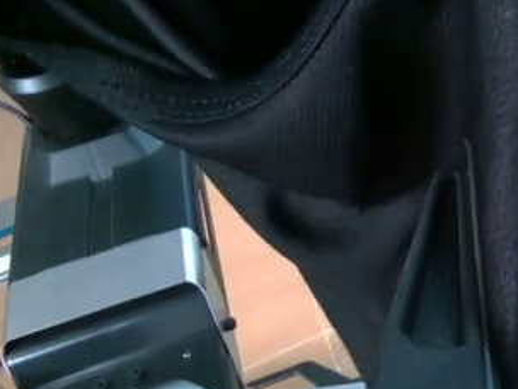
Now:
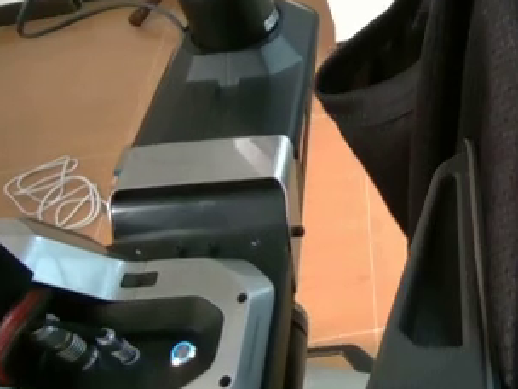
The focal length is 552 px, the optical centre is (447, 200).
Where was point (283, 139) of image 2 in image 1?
[184, 231]
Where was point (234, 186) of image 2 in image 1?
[145, 301]
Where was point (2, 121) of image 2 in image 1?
out of view
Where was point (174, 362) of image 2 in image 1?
out of view
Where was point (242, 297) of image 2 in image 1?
out of view
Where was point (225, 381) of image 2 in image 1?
out of view
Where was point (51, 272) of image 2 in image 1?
out of view
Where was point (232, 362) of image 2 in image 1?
out of view
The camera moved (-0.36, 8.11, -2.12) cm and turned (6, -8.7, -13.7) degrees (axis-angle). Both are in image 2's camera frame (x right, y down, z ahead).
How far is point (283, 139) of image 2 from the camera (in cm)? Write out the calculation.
In image 1: (184, 231)
Lens distortion: small
Corrected for the turn = (184, 231) rotated by (-6, 8.7, 13.7) degrees = (272, 235)
Disparity in y = 235 - 139 = 96 px
Pixels from centre = 235 - 200 = 35 px
Depth = (focal length × move down - pixels from centre × move ahead) / disparity = (552 × 8.11 - 35 × (-2.12)) / 96 = (4476.72 - (-74.2)) / 96 = 4550.92 / 96 = 47.4 cm
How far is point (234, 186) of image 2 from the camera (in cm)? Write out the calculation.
In image 1: (145, 301)
Lens distortion: small
Corrected for the turn = (145, 301) rotated by (-6, 8.7, 13.7) degrees = (221, 291)
Disparity in y = 291 - 186 = 105 px
Pixels from centre = 291 - 200 = 91 px
Depth = (focal length × move down - pixels from centre × move ahead) / disparity = (552 × 8.11 - 91 × (-2.12)) / 105 = (4476.72 - (-192.92)) / 105 = 4669.64 / 105 = 44.5 cm
